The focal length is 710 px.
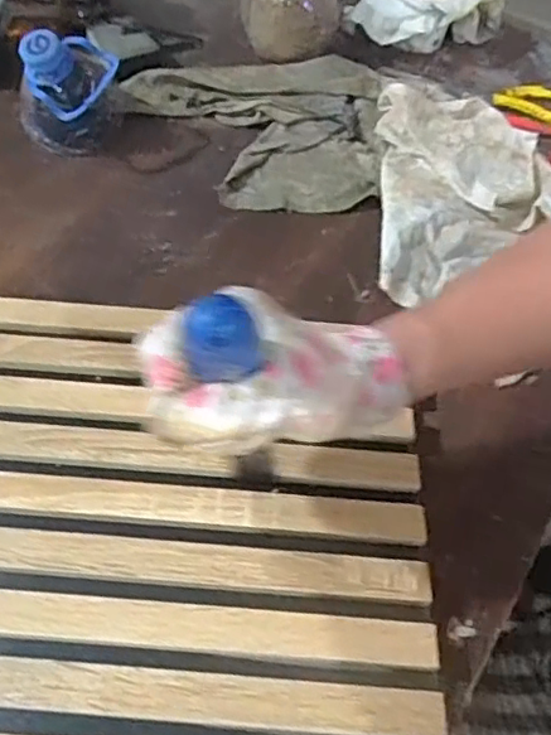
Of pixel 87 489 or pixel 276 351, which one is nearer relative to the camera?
pixel 276 351

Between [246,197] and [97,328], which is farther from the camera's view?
[246,197]

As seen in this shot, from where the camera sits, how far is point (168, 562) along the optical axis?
0.381 metres

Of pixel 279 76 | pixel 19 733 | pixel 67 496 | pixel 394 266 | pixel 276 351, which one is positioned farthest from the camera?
pixel 279 76

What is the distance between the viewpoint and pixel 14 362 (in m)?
0.438

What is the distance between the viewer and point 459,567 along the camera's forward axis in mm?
415

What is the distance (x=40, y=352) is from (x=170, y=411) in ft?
0.660

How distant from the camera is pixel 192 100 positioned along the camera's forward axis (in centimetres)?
62.1

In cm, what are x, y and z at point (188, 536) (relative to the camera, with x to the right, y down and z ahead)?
(-4.8, 9.2, 39.8)

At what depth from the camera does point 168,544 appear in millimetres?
384

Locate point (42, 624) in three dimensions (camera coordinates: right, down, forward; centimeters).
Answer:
(-11.5, 12.6, 35.8)

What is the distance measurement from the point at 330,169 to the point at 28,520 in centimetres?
37.0

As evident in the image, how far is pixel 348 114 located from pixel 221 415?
17.00 inches

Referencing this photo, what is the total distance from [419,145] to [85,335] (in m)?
0.323

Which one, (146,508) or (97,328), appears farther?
(97,328)

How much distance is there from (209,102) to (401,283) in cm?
25.3

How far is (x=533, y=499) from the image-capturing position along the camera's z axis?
1.460 ft

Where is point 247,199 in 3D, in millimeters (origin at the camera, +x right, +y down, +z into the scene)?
(-23, -136, 562)

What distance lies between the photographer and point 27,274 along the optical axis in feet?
1.639

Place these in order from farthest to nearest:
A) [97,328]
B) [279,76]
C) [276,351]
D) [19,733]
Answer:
[279,76]
[97,328]
[19,733]
[276,351]

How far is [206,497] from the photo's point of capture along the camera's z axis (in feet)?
1.318

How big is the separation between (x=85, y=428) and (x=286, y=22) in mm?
424

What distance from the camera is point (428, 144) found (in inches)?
22.92
